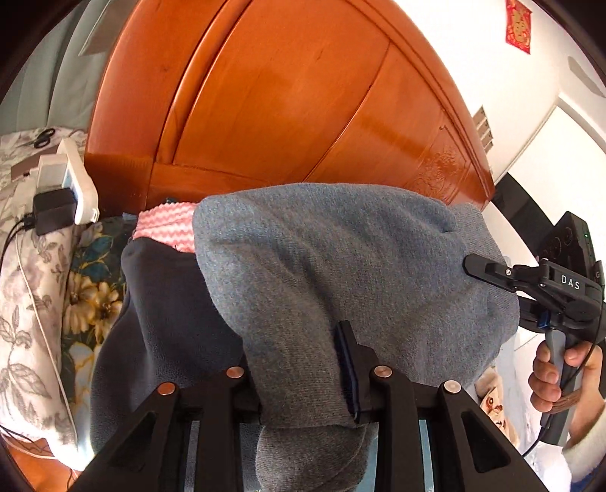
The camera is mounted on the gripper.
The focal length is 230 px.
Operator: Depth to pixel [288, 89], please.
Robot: 28.1 cm
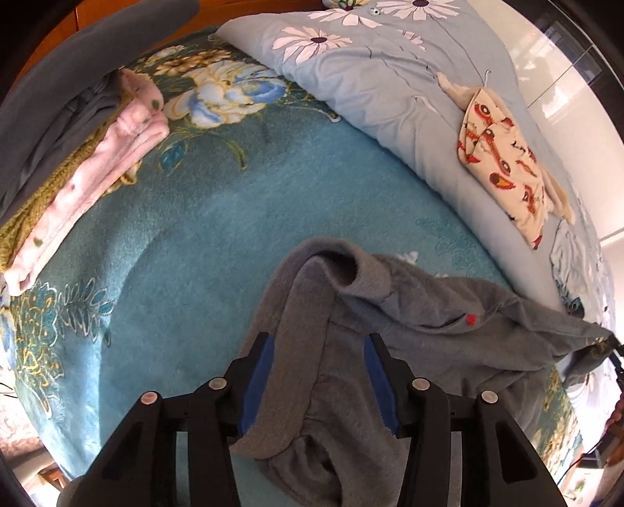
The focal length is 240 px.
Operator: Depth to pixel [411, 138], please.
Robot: 27.1 cm
